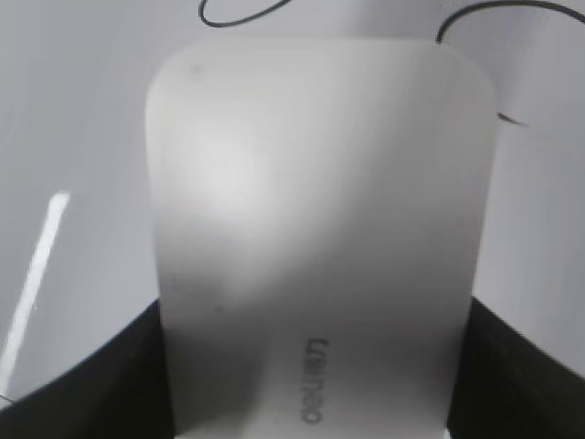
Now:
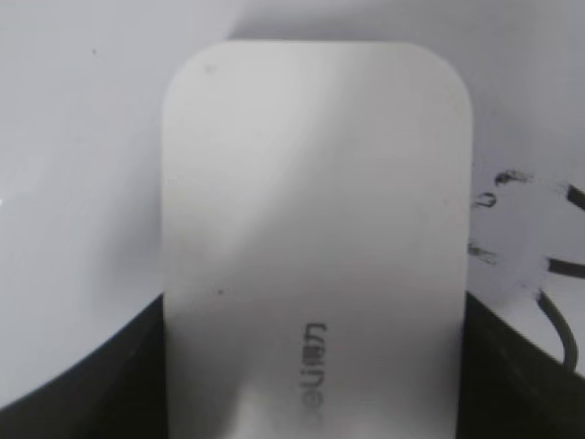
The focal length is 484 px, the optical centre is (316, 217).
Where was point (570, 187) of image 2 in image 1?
out of view
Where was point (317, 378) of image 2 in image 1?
moved
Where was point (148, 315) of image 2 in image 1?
on the gripper
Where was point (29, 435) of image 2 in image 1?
on the gripper
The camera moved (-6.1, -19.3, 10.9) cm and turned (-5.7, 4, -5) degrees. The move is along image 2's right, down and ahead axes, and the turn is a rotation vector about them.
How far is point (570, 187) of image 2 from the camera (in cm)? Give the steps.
Same point in image 1: out of view, so can't triangulate
Depth by eye ≈ 13.6 cm
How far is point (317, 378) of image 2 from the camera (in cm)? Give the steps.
Same point in image 1: it moved, so can't triangulate
Depth by eye ≈ 9.4 cm
